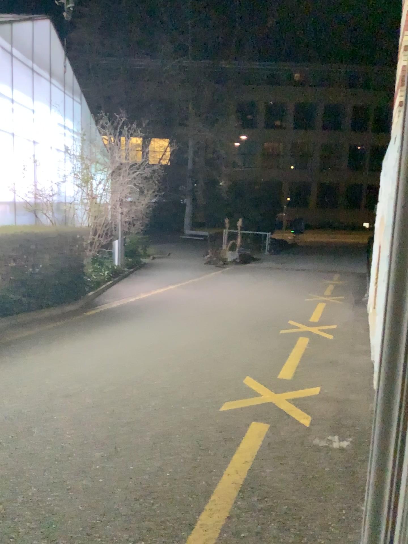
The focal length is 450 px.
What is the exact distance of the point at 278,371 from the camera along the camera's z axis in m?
4.99

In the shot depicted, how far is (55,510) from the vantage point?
8.67 feet

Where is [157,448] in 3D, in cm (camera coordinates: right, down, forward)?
(-34, 136, 337)

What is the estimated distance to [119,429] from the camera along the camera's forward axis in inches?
144

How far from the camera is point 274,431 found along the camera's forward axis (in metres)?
3.66

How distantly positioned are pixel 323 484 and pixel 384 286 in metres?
2.49

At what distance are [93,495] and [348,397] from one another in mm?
2605

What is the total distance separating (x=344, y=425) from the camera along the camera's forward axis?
3.79 meters

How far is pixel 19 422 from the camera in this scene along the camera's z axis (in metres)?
3.71

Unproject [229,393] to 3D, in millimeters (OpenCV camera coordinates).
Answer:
(260, 1253, 4441)

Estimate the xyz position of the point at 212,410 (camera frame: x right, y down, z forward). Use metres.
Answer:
(0.08, 1.30, 4.07)

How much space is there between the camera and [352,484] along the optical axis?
2.96 metres

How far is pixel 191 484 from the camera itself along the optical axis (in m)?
2.93

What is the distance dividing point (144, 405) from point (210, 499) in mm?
1471

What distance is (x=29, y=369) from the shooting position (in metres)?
4.95
